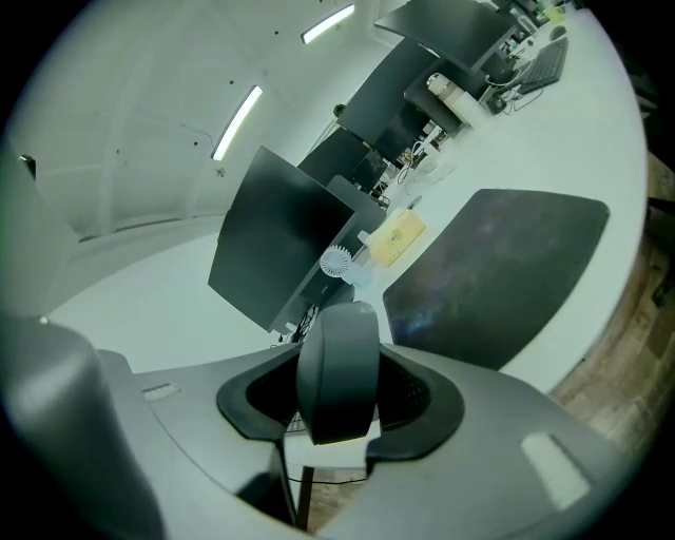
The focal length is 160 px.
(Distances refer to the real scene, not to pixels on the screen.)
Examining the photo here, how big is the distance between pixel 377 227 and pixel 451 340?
0.480 metres

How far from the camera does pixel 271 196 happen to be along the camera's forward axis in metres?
0.367

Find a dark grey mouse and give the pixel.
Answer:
(338, 369)

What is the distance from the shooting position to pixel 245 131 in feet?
6.839

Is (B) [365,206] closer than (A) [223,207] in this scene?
Yes

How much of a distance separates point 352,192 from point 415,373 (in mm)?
539

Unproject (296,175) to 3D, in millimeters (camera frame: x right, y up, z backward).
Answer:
(-102, 217, -343)

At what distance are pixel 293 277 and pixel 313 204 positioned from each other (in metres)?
0.212

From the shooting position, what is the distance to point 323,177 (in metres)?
0.706

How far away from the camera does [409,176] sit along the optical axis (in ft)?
2.093

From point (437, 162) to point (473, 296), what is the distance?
16.28 inches

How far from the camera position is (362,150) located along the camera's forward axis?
746mm

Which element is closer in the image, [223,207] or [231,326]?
[231,326]

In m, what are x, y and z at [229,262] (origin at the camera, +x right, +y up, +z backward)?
(-0.359, 0.015, -0.458)

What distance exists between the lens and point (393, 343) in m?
0.185

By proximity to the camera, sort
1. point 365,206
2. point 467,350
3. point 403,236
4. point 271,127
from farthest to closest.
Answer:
point 271,127 → point 365,206 → point 403,236 → point 467,350

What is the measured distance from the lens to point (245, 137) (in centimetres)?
219.6

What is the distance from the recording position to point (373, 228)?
55.6 cm
